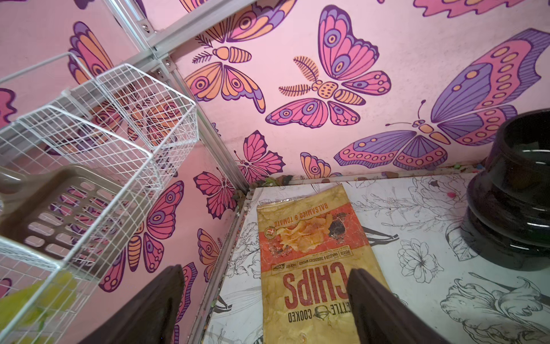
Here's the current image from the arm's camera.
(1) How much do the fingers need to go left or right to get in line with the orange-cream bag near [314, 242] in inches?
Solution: right 3.8
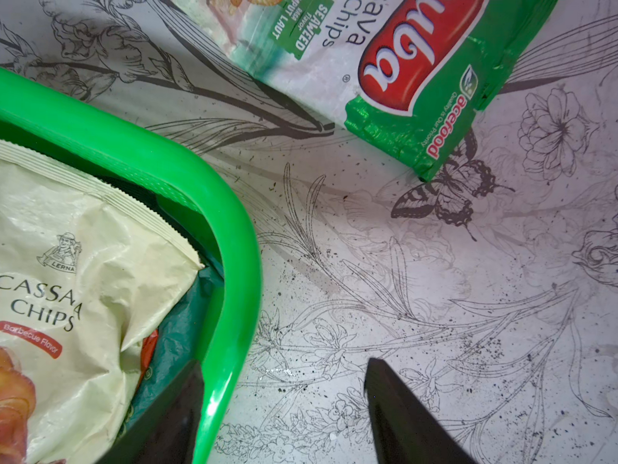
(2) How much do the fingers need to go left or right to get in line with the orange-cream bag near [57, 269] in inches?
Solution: left 6.6
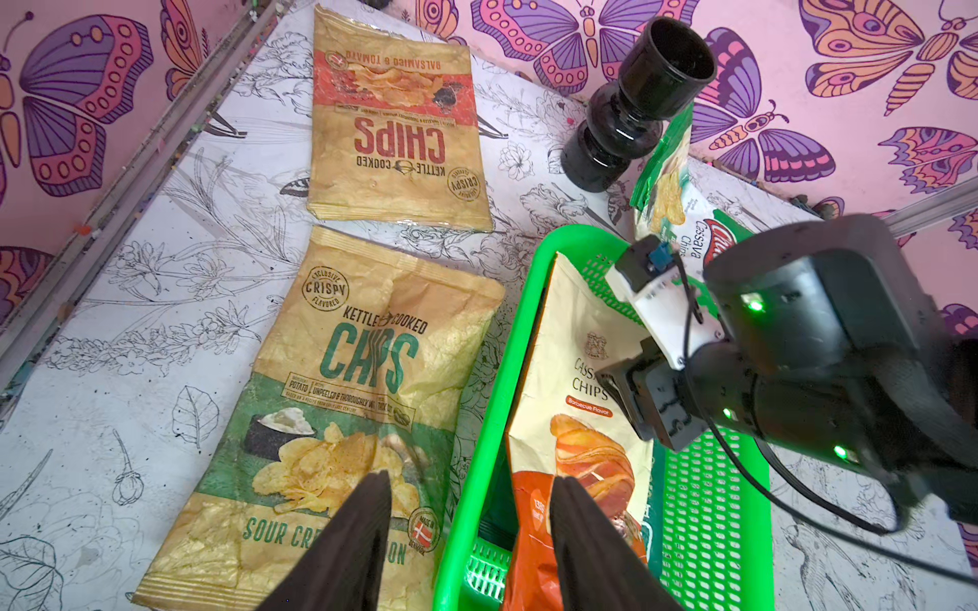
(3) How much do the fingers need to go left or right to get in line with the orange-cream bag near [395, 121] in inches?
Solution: left 3.8
